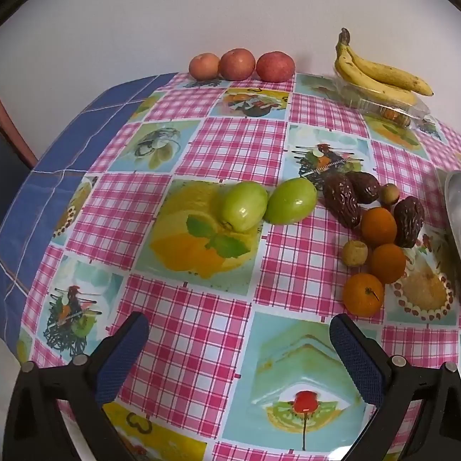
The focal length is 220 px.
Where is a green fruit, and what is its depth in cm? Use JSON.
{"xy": [293, 199], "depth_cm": 18.2}
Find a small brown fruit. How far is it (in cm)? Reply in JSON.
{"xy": [354, 251], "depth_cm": 16.9}
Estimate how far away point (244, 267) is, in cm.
19.3
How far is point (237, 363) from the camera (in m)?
0.16
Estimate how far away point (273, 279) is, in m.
0.19
